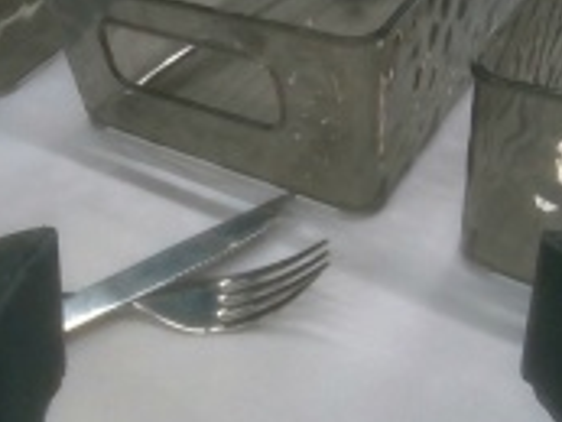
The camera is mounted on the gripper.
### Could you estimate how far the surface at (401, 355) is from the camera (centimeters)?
22.4 centimeters

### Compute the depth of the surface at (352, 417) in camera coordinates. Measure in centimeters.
21.0 centimeters

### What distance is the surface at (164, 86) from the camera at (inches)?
13.2 inches

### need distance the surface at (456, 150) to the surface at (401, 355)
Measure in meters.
0.101 meters

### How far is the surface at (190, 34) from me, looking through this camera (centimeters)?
24.8 centimeters

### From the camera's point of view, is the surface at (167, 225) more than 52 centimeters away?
No

